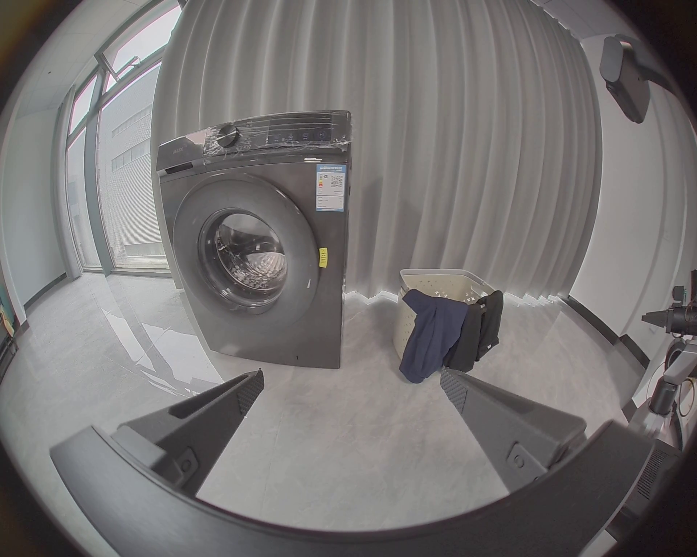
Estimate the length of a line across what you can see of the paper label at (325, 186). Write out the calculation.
True size ≈ 6.9 cm
Endpoints: (315, 186), (345, 187)
Size in the image = √((345 − 315)² + (187 − 186)²) = 30 px
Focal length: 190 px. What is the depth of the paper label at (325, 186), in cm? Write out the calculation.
Depth = focal length × true size / size in the image = 190 × 6.9 / 30 = 43.7 cm
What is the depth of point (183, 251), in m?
0.46
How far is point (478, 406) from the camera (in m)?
0.06
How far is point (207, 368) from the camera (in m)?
0.65
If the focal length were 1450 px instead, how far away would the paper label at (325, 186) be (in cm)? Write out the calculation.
Depth = focal length × true size / size in the image = 1450 × 6.9 / 30 = 333.5 cm
